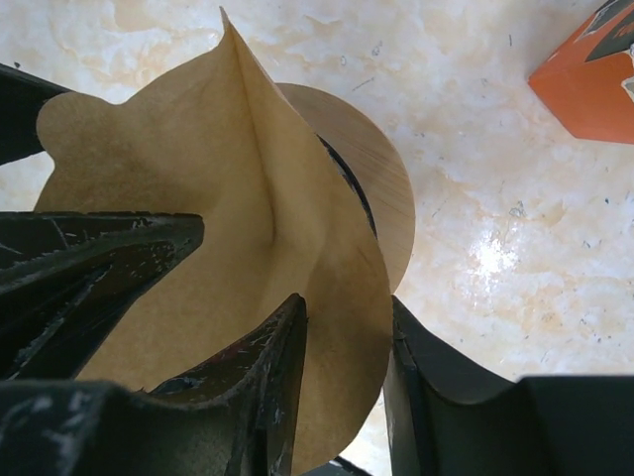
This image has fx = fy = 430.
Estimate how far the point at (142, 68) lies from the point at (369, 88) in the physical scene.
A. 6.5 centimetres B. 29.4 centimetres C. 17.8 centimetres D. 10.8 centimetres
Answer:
C
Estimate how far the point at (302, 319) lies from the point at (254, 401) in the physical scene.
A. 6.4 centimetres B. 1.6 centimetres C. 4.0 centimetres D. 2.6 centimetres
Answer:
A
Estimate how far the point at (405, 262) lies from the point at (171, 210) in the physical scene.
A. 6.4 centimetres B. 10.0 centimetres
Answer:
B
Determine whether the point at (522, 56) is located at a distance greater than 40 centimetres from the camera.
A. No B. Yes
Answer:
A
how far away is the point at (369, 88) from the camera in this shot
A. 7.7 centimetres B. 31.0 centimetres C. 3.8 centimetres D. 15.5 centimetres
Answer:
B
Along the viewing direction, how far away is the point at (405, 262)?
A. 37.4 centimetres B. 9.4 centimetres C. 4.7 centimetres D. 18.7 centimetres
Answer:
D
